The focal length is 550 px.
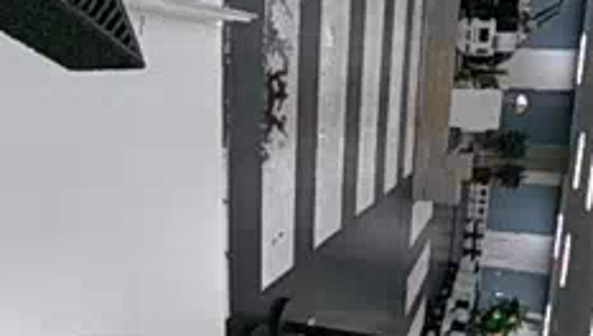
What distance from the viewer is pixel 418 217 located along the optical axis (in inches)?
282.50

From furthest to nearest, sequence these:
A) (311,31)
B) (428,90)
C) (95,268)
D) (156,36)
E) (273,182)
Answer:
(428,90), (311,31), (273,182), (156,36), (95,268)

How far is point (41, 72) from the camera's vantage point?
405 mm

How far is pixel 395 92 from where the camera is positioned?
5.083 m

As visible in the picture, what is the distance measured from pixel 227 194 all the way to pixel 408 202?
4418 mm

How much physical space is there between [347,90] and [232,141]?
1577mm

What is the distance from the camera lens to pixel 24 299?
0.397 meters

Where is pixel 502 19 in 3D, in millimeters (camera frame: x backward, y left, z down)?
(-8925, -3361, -2422)

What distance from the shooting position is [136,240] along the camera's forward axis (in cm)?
51.1

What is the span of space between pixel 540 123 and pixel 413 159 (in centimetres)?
758.0

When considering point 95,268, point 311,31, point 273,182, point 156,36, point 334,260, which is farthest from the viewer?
point 334,260

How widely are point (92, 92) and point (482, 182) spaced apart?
13486 mm

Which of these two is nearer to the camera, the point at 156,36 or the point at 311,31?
the point at 156,36

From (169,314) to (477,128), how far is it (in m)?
8.584

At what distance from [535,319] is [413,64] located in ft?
30.375

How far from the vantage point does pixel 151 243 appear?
53.3 cm

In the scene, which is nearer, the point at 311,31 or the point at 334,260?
the point at 311,31

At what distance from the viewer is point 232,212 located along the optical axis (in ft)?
7.551

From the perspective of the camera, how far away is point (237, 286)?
2404mm

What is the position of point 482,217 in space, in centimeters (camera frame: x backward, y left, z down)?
(-1301.9, -449.7, 120.3)

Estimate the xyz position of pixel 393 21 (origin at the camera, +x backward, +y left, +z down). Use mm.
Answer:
(-4749, -831, -1243)

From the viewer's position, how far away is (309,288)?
10.849 feet

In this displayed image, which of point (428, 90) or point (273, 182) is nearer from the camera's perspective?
point (273, 182)
